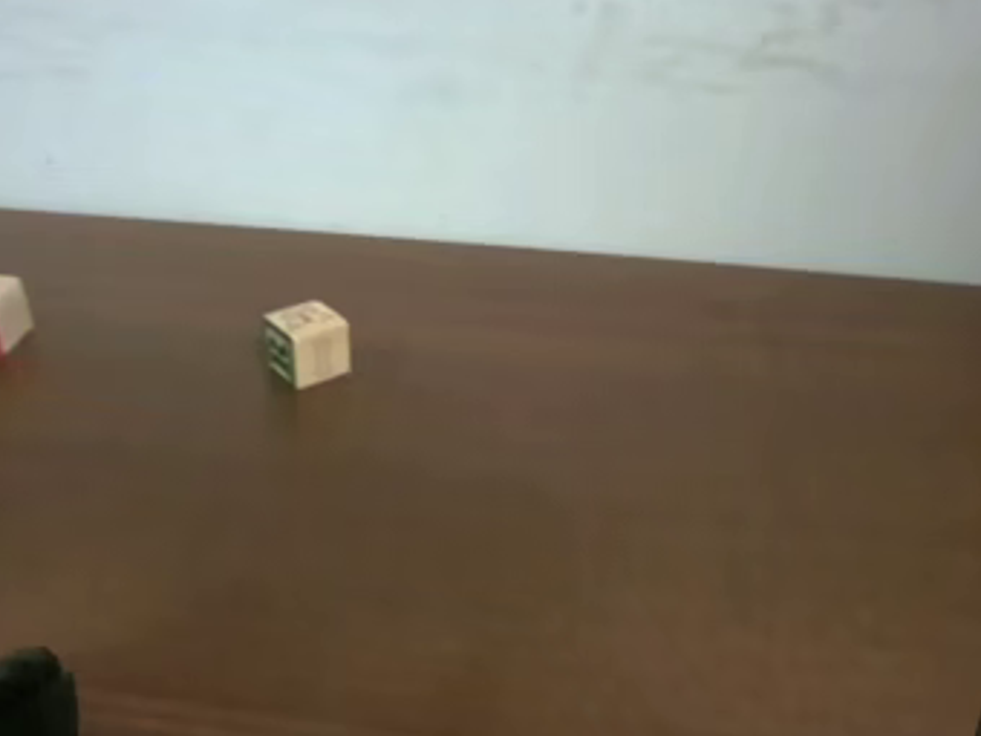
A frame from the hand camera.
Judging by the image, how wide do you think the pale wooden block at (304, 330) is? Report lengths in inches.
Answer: Looks like 1.6 in.
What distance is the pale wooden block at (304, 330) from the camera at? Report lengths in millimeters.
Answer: About 455 mm.
